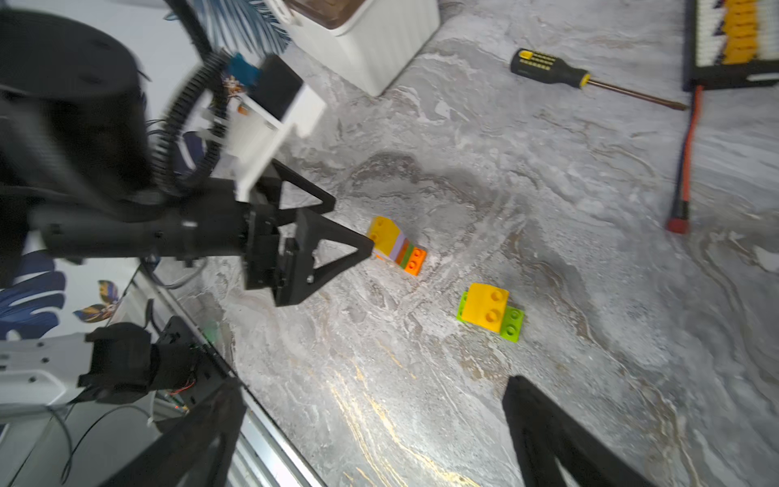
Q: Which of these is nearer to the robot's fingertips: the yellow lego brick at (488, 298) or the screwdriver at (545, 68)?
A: the yellow lego brick
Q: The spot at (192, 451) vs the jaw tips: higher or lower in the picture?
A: lower
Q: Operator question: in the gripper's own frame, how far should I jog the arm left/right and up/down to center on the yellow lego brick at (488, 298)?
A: right 3.5 inches, down 2.0 inches
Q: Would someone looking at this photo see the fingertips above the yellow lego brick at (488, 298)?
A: no
